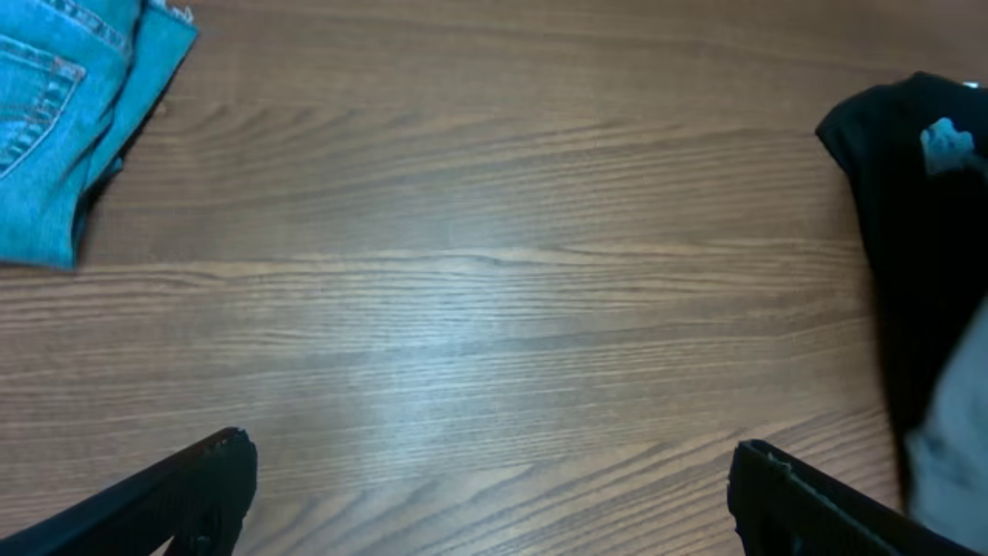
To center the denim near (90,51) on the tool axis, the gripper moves 25.8 cm left and 6.3 cm up.
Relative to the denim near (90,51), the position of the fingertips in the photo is lower.
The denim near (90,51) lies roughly 38.3 cm from the fingertips.
